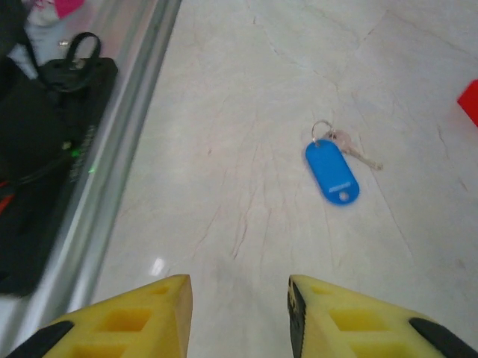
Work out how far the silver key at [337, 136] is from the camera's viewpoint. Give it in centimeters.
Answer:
20.2 centimeters
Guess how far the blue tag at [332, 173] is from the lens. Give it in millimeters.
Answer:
181 millimeters
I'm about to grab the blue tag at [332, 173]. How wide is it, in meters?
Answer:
0.021 meters
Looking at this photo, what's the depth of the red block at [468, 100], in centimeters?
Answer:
19.8 centimeters
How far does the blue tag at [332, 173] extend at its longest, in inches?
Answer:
1.8 inches
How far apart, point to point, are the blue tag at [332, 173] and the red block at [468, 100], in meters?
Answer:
0.113 meters
